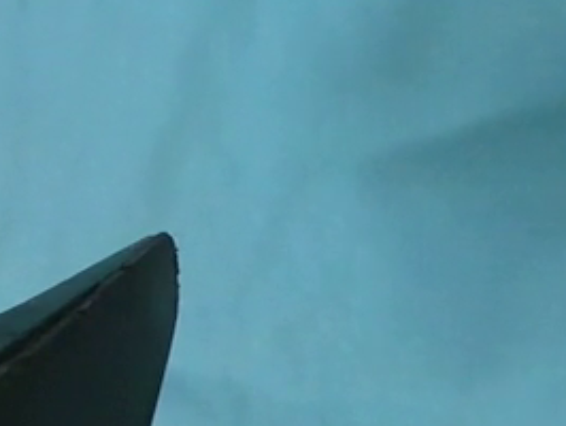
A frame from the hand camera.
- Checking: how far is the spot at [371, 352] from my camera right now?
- ~21.3 cm
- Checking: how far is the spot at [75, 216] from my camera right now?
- ~23.3 cm
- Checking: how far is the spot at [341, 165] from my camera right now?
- ~20.0 cm
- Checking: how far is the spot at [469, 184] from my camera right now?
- ~19.0 cm
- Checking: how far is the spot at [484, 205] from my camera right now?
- ~19.0 cm
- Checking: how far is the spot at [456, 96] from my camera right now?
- ~18.4 cm
